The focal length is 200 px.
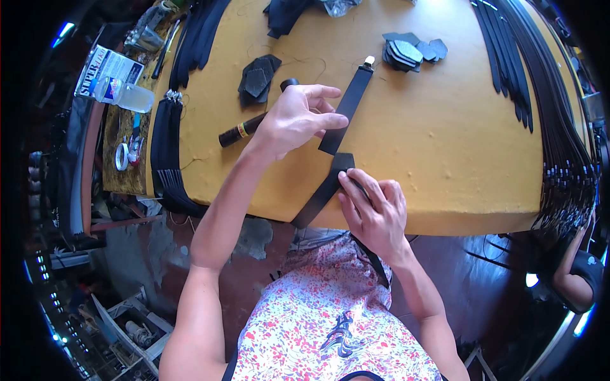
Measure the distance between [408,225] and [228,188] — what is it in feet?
0.936

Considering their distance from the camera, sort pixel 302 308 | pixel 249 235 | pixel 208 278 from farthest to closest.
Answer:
1. pixel 249 235
2. pixel 302 308
3. pixel 208 278

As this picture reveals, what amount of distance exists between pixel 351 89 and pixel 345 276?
0.373 meters

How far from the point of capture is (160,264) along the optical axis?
1363mm

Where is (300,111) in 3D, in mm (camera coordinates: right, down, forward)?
(-18, -92, 211)

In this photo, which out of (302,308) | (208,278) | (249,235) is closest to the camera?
(208,278)

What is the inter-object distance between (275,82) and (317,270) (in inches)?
15.35

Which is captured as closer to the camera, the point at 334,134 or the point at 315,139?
the point at 334,134

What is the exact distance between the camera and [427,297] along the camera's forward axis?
11.70 inches

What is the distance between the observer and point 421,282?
29.8 cm

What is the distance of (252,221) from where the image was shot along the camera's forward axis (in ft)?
3.853

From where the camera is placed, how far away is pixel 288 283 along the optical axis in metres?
0.366

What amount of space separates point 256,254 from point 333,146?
112.6 cm

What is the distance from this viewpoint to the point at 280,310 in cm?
26.8

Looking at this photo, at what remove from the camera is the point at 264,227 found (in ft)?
3.853

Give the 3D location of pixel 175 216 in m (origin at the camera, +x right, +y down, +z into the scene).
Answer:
(-1.089, 0.196, 1.231)

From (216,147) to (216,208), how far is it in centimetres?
14.1

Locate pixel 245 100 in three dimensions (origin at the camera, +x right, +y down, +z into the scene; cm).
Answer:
(-12.3, -15.9, 30.1)

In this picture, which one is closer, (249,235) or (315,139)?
(315,139)

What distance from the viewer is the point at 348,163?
29.5 cm

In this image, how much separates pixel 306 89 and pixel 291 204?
0.187 metres

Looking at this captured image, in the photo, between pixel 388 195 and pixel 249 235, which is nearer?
pixel 388 195

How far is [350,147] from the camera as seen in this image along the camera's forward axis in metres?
0.295
